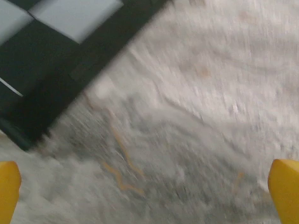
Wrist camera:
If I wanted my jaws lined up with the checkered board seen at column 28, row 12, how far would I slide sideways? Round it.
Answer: Left: 7 cm.
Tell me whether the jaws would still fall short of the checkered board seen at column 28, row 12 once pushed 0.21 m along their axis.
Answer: No.
